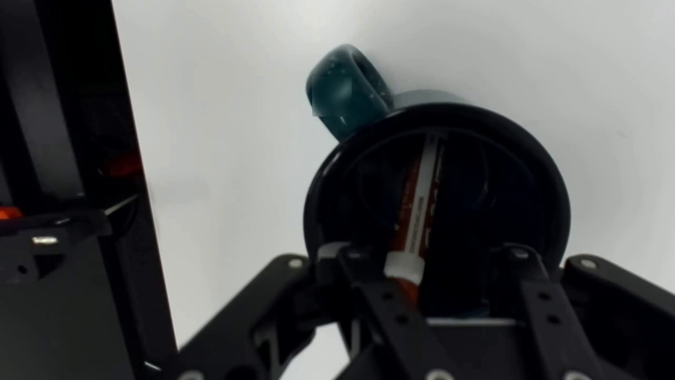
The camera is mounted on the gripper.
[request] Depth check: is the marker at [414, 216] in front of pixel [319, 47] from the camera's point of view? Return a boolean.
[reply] True
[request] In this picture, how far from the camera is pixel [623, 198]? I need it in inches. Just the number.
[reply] 9.1
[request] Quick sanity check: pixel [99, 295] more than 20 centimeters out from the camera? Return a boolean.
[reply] True
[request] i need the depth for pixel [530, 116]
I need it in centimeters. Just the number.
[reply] 22.1
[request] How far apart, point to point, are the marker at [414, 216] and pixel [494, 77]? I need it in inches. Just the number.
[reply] 4.2
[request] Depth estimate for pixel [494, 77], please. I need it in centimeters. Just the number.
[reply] 21.6
